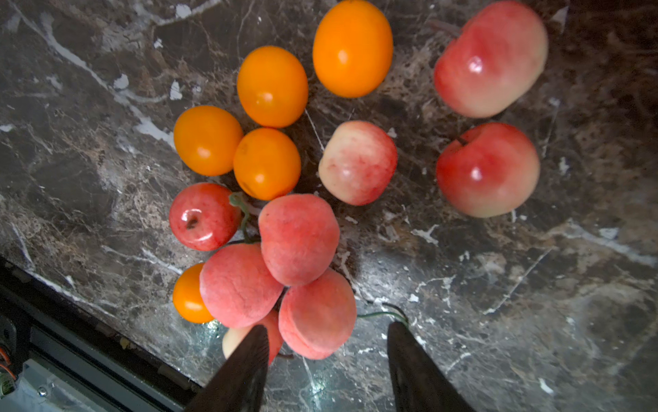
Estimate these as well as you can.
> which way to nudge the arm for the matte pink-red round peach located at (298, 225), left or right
To grasp the matte pink-red round peach located at (298, 225), the jaws have to slide left.
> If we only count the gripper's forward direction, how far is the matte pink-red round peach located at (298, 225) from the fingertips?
The fingertips would draw level with the matte pink-red round peach located at (298, 225) after a forward move of 2.2 cm.
